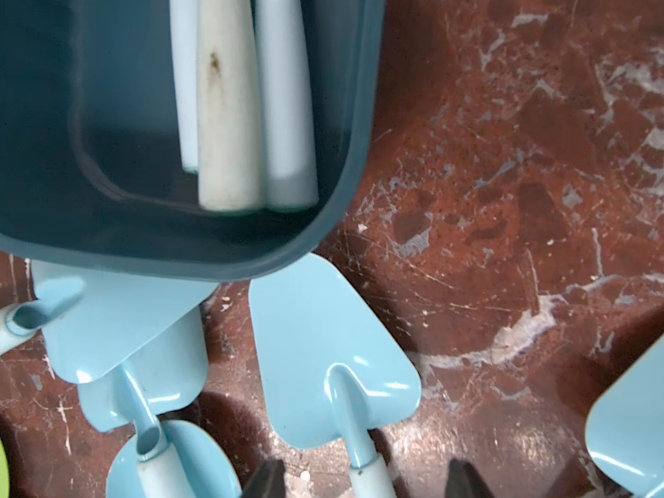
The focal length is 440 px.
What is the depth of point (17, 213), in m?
0.17
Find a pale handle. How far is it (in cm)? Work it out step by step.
Location: (228, 91)
Endpoints: (197, 62), (255, 61)
Apparent size = sqrt((255 - 197)^2 + (62 - 61)^2) = 58 px
Physical size ≈ 2.1 cm
Distance = focal length * physical size / apparent size = 440 * 2.1 / 58 = 15.9 cm
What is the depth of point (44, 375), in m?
0.24
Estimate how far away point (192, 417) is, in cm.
22.6
